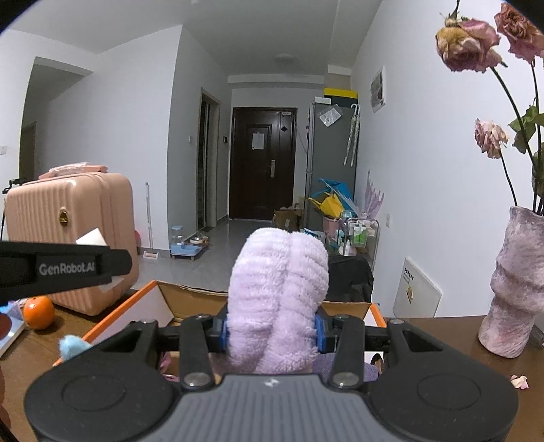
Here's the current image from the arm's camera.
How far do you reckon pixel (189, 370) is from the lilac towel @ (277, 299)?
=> Best guess: 5.6 cm.
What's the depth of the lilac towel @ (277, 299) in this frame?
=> About 11.0 cm from the camera.
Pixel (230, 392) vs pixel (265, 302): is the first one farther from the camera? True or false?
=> false
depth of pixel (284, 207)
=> Its depth is about 462.5 cm.
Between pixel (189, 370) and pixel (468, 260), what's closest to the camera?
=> Pixel (189, 370).
